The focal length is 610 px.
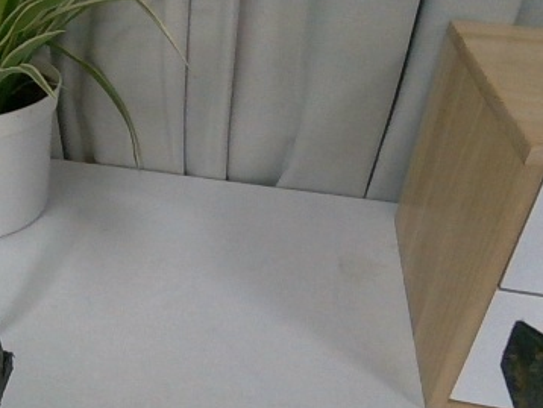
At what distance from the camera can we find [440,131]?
1.739 ft

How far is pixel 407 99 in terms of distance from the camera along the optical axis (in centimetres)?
61.3

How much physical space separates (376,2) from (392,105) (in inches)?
4.15

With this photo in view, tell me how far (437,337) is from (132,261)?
27.0 cm

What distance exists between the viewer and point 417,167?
0.598 m

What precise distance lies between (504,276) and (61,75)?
0.482 m

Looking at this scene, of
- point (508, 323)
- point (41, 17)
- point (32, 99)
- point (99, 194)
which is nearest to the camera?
point (508, 323)

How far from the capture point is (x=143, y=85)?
0.632 m

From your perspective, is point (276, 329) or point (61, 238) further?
point (61, 238)

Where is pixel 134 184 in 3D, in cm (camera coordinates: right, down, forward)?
(-15.4, -2.2, 66.6)

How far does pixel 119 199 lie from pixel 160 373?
0.247m

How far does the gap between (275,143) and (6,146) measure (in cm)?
28.4

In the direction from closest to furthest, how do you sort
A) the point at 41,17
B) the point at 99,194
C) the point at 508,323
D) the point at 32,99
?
the point at 508,323 → the point at 41,17 → the point at 32,99 → the point at 99,194

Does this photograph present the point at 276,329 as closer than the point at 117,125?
Yes

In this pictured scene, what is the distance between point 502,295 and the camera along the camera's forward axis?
379 millimetres

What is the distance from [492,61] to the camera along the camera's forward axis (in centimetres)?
46.3

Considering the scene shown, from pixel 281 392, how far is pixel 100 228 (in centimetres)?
25.3

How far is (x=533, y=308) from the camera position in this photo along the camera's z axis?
383mm

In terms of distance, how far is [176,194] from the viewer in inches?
25.98

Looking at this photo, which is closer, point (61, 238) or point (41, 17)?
point (41, 17)

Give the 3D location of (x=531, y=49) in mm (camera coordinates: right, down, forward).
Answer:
(199, -119, 502)

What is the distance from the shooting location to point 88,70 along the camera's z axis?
0.614 meters

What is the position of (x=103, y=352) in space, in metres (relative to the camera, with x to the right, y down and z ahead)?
(-0.129, 0.115, 0.451)
